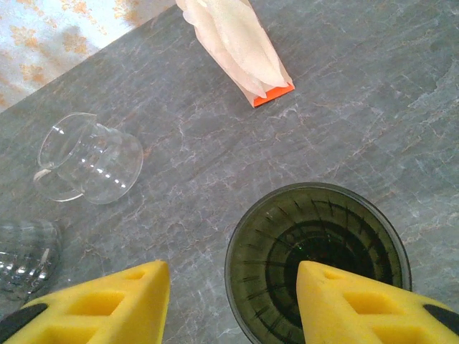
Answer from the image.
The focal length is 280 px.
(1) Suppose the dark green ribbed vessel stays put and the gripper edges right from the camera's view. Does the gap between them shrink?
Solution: yes
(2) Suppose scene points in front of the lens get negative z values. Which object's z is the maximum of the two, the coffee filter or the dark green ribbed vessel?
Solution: the dark green ribbed vessel
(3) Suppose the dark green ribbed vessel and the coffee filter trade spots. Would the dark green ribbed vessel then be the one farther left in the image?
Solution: yes
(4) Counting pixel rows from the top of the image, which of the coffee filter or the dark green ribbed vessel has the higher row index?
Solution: the dark green ribbed vessel
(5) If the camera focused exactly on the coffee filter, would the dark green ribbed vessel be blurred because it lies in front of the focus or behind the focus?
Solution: in front of the focus
